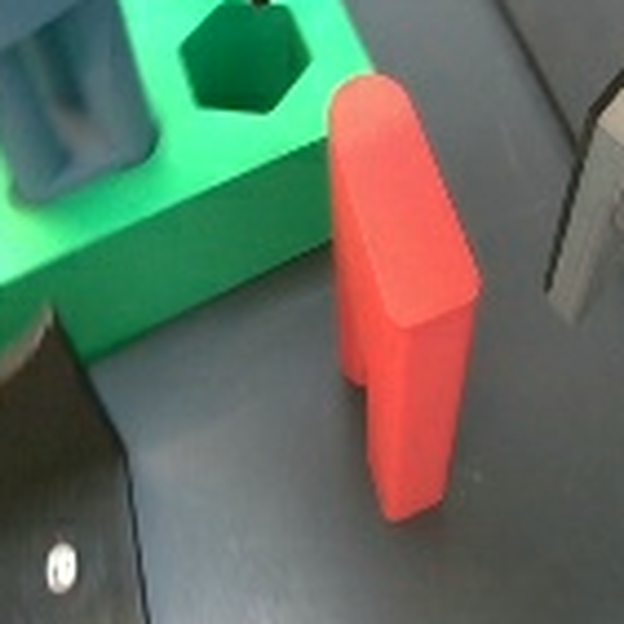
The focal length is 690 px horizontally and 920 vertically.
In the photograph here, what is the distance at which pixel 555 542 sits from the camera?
0.782 feet

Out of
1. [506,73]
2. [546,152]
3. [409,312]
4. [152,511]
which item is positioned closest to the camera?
[409,312]

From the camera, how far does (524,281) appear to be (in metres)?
0.281

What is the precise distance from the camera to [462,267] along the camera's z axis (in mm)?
166

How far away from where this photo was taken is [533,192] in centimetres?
29.9

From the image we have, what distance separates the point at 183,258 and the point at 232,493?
0.220 ft

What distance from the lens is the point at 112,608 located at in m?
0.235

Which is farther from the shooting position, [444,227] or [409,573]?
[409,573]

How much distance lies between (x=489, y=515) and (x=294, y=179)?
116 mm

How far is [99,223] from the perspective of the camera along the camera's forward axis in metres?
0.243

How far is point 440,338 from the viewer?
0.169 meters

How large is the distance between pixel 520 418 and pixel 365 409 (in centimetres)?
5.8

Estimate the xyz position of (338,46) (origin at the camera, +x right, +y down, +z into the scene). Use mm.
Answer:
(11, -80, 271)

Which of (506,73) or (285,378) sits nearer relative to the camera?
(285,378)

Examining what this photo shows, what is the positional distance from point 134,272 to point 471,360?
0.129 metres

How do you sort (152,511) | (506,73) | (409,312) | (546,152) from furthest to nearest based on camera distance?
(506,73), (546,152), (152,511), (409,312)

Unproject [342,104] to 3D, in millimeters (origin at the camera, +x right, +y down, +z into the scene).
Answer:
(9, -44, 190)

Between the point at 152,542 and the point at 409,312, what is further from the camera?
the point at 152,542

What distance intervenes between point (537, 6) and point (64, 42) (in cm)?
21.5

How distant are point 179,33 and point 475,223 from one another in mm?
137

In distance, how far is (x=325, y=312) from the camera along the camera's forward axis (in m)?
0.282

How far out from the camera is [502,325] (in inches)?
10.78

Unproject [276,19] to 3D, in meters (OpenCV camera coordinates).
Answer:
(-0.015, -0.093, 0.290)
